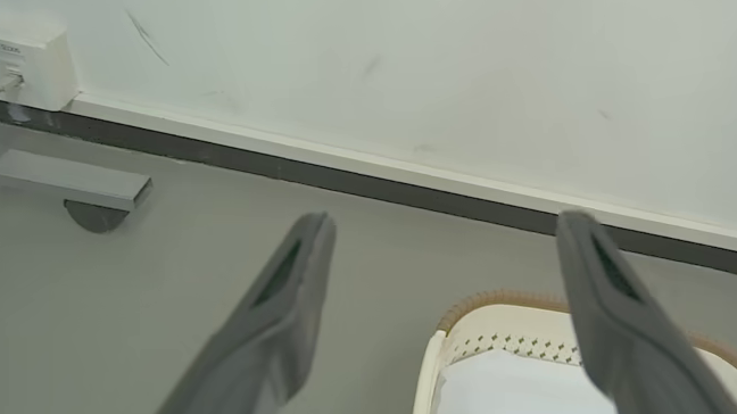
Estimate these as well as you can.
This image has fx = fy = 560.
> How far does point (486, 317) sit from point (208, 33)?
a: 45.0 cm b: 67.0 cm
a
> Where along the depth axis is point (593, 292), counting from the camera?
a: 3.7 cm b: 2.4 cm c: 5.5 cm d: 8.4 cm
d
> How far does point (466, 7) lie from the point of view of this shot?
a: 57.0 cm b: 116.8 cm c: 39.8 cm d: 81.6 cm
a
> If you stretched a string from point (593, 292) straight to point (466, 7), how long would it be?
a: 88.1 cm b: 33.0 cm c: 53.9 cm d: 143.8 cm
c
